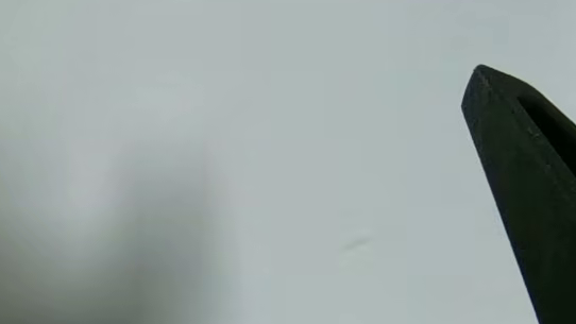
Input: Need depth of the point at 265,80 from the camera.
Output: 12.5 in
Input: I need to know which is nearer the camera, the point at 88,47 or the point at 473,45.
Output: the point at 88,47
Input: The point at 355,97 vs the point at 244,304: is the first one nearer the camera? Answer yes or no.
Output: no
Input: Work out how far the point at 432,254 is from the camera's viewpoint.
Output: 12.0 in
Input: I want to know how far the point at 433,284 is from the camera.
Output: 11.8 in
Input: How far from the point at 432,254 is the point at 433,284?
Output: 0.5 in
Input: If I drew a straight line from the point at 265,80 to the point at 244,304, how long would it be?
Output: 4.1 in
